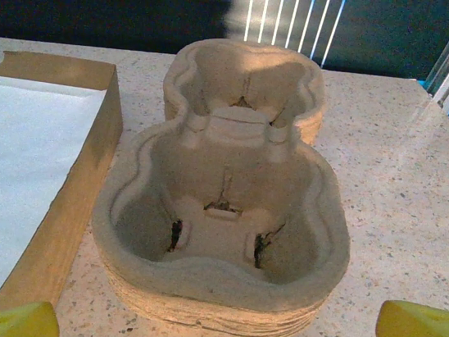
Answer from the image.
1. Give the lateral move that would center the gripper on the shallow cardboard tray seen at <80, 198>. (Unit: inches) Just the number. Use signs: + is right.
-3.1
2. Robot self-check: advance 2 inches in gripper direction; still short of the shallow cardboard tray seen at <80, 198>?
Yes
